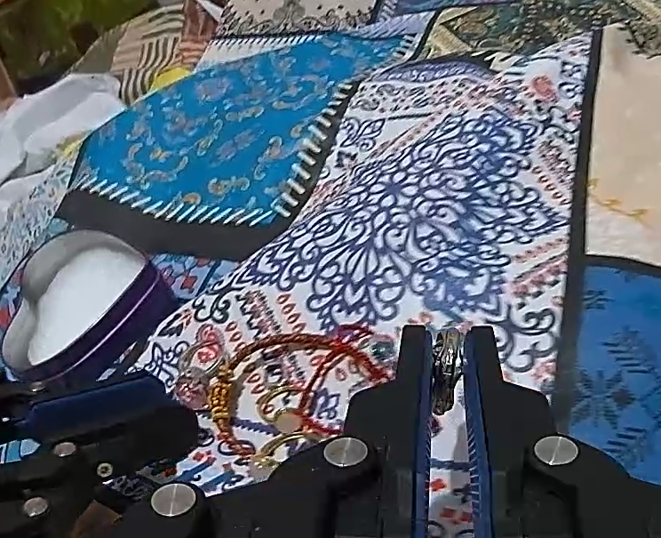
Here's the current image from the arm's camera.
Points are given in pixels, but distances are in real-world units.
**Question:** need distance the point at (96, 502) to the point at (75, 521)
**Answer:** 4.5 centimetres

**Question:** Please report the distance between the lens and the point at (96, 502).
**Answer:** 16.4 centimetres

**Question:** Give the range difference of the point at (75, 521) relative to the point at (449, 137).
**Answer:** -11.7 centimetres

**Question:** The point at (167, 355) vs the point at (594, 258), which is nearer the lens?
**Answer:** the point at (594, 258)

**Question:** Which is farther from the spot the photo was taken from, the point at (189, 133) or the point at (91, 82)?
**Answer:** the point at (91, 82)

